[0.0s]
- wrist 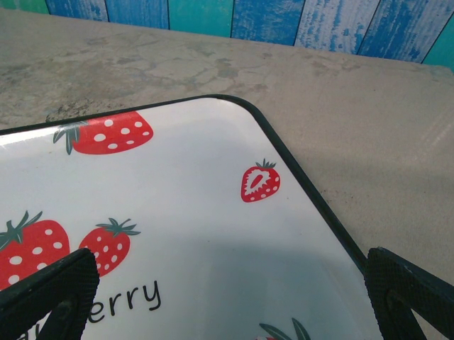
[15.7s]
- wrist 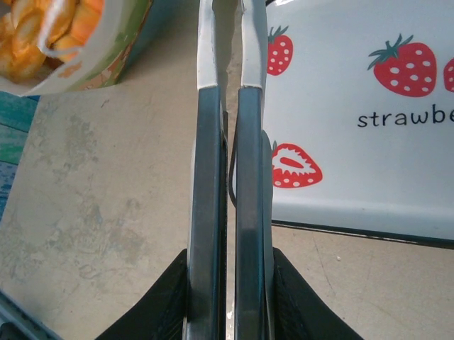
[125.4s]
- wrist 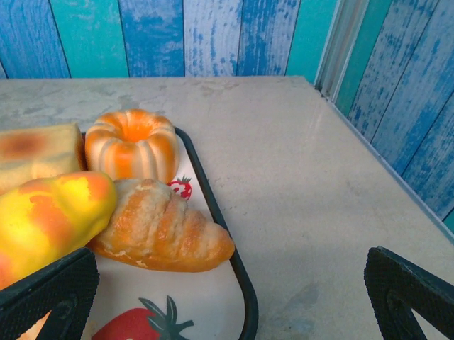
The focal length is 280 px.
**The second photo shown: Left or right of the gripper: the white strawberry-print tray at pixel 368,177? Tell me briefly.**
Confirmed: right.

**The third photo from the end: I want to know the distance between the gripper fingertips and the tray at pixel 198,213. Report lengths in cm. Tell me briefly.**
Estimated at 10.8 centimetres.

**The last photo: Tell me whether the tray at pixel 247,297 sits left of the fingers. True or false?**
false

